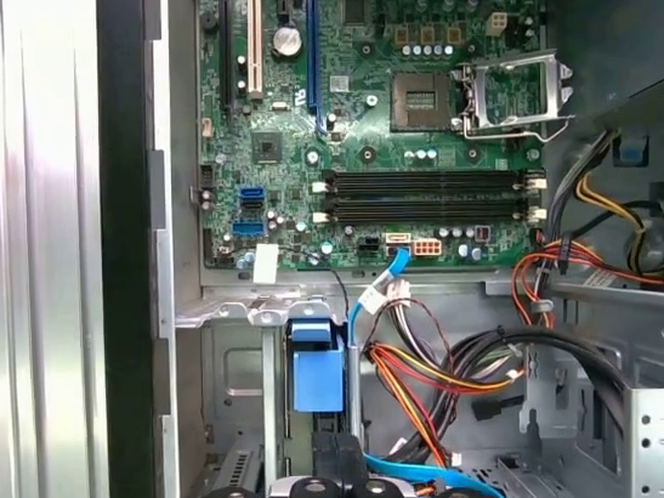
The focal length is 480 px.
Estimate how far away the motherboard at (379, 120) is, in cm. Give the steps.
Real size ≈ 22.7 cm
Opposite edges: (199, 120), (525, 120)
Size in pixels = 525 − 199 = 326 px
Distance = focal length × real size / size in pixels = 480 × 22.7 / 326 = 33.4 cm
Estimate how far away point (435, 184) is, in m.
0.340
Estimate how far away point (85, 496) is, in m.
0.372
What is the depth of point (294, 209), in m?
0.346
